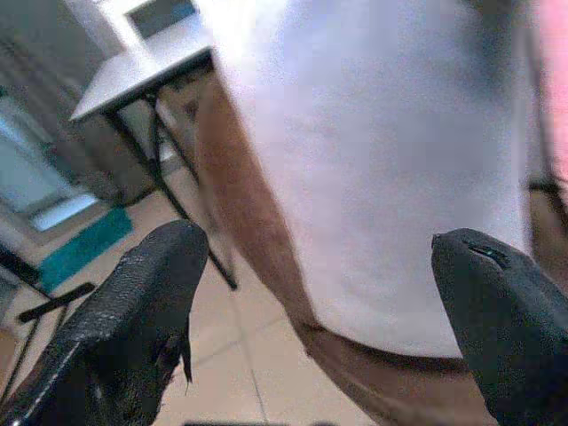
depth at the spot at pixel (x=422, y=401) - 45.6 cm
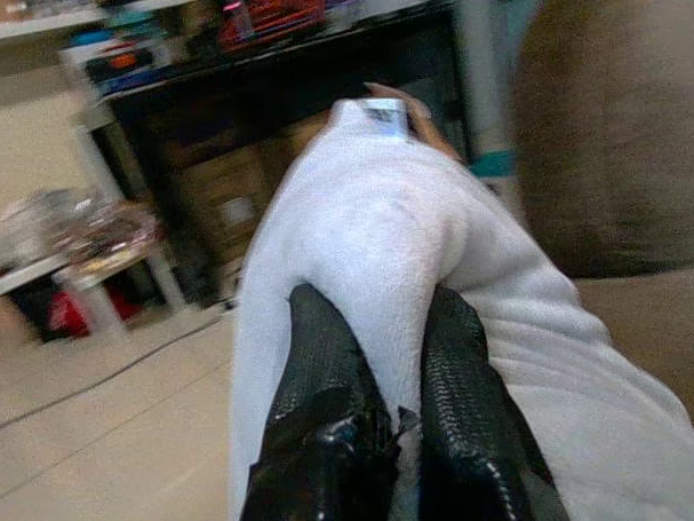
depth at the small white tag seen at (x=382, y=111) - 17.3 cm
